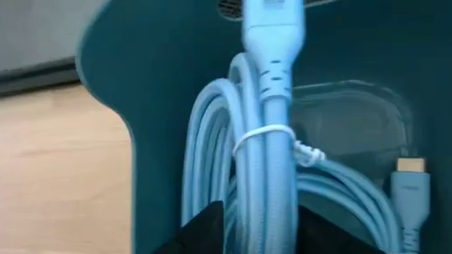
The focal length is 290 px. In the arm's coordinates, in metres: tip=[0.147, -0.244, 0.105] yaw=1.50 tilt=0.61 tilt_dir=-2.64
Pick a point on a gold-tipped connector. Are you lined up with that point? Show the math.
Gold-tipped connector: pixel (410, 192)
Spot straight below the gripper: (249, 210)
Gap right in the image: about 0.072 m
Gap up in the image: about 0.010 m
Image right, in the arm's axes = (cos(yaw), sin(yaw)) = (cos(1.50), sin(1.50)) = (0.071, 0.997)
Image up, in the arm's axes = (-sin(yaw), cos(yaw)) = (-0.997, 0.071)
Move = gap right * image right + gap up * image up = 0.072 * (0.071, 0.997) + 0.010 * (-0.997, 0.071) = (-0.005, 0.072) m
Target = tip + move = (0.147, -0.244) + (-0.005, 0.072) = (0.142, -0.172) m
Length of the move = sqrt((-0.005)^2 + 0.072^2) = 0.072 m
Lined up (within 0.02 m)? 0.072 >= 0.02, so no
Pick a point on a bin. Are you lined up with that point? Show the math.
Bin: pixel (159, 115)
Spot straight below the gripper: (249, 210)
Gap right in the image: about -0.064 m
Gap up in the image: about 0.054 m
Image right, in the arm's axes = (cos(yaw), sin(yaw)) = (cos(1.50), sin(1.50)) = (0.071, 0.997)
Image up, in the arm's axes = (-sin(yaw), cos(yaw)) = (-0.997, 0.071)
Move = gap right * image right + gap up * image up = -0.064 * (0.071, 0.997) + 0.054 * (-0.997, 0.071) = (-0.058, -0.060) m
Target = tip + move = (0.147, -0.244) + (-0.058, -0.060) = (0.089, -0.304) m
Length of the move = sqrt((-0.058)^2 + (-0.060)^2) = 0.083 m
Lined up (within 0.02 m)? 0.083 >= 0.02, so no
